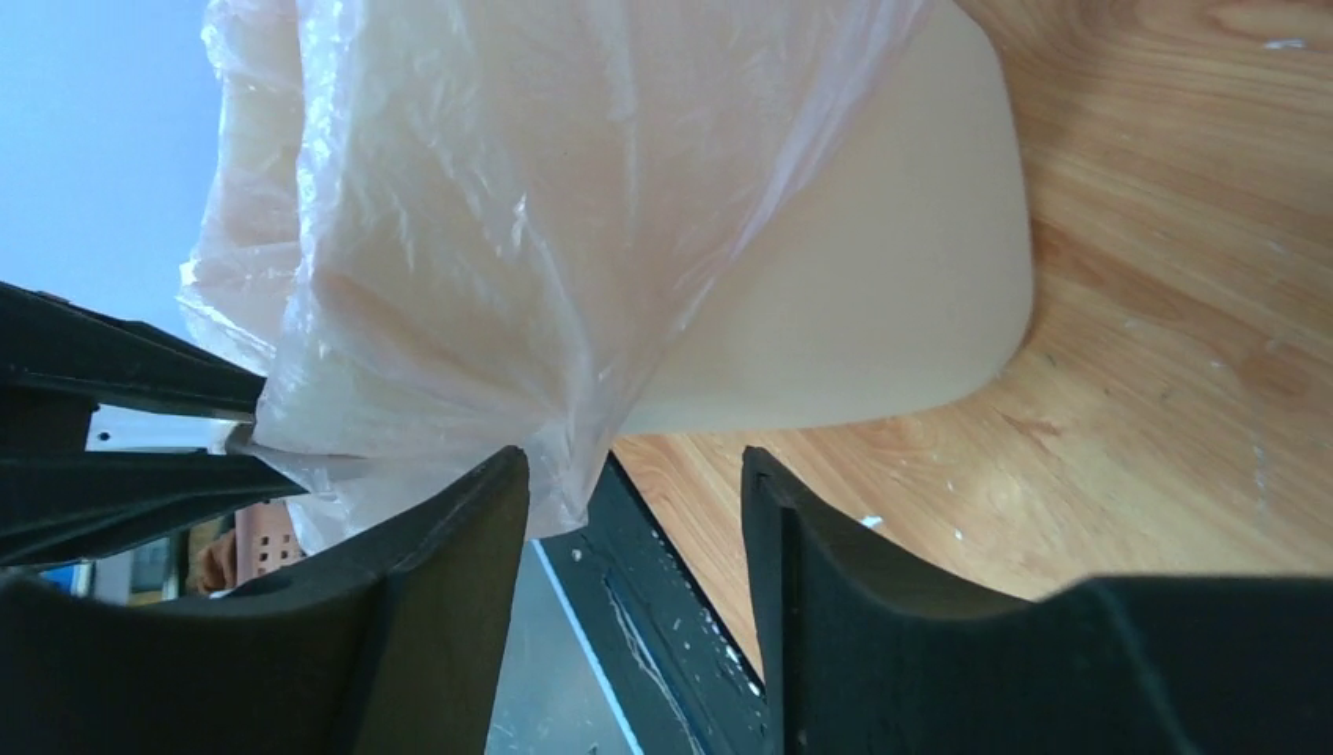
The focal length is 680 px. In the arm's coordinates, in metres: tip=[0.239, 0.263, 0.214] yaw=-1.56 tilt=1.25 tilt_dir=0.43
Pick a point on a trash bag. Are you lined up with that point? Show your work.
Trash bag: at (511, 165)
Going straight down, the gripper lands at: (1024, 481)
Offset right in the picture ≈ -0.005 m
Offset up in the picture ≈ 0.062 m
Picture right, in the arm's axes = (cos(yaw), sin(yaw)) = (cos(-1.56), sin(-1.56)) = (0.011, -1.000)
Picture up, in the arm's axes = (-sin(yaw), cos(yaw)) = (1.000, 0.011)
Move = offset right × picture right + offset up × picture up = -0.005 × (0.011, -1.000) + 0.062 × (1.000, 0.011) = (0.062, 0.006) m
New position = tip + move = (0.239, 0.263) + (0.062, 0.006) = (0.301, 0.269) m
Length of the move = √(0.062² + 0.006²) = 0.062 m
Lined up (within 0.02 m)? 0.062 ≥ 0.02, so no
